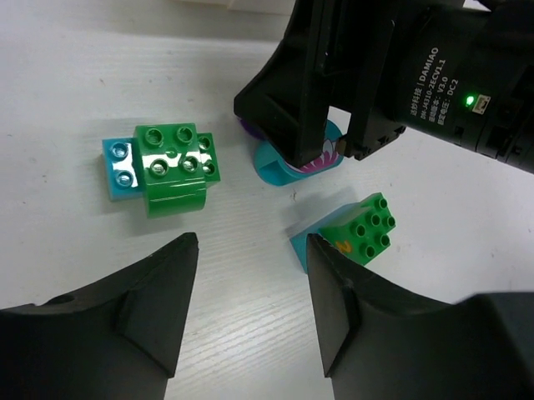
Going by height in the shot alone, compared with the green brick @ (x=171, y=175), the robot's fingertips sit lower.
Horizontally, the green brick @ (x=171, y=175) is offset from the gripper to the left.
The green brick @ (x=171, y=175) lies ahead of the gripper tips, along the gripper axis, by 37 mm.
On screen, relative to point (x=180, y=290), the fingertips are higher.
